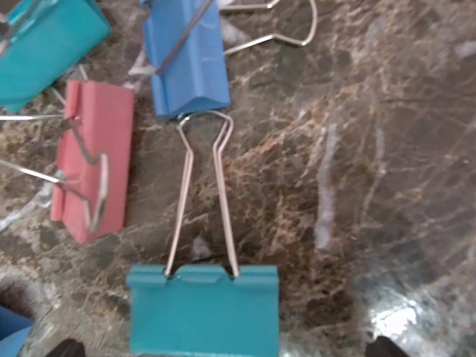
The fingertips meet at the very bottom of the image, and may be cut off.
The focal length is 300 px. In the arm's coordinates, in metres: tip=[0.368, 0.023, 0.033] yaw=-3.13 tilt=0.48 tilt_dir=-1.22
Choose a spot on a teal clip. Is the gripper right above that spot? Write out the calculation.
Teal clip: pixel (204, 310)
Spot straight below the gripper: (224, 352)
Gap right in the picture ~ -0.006 m
Gap up in the picture ~ 0.012 m
Picture right, in the arm's axes = (cos(yaw), sin(yaw)) = (cos(-3.13), sin(-3.13)) = (-1.000, -0.012)
Picture up, in the arm's axes = (-sin(yaw), cos(yaw)) = (0.012, -1.000)
Move = gap right * picture right + gap up * picture up = -0.006 * (-1.000, -0.012) + 0.012 * (0.012, -1.000) = (0.006, -0.012) m
Target = tip + move = (0.368, 0.023) + (0.006, -0.012) = (0.374, 0.011) m
Length of the move = sqrt(0.006**2 + (-0.012)**2) = 0.013 m
Lined up (within 0.02 m)? 0.013 < 0.02, so yes
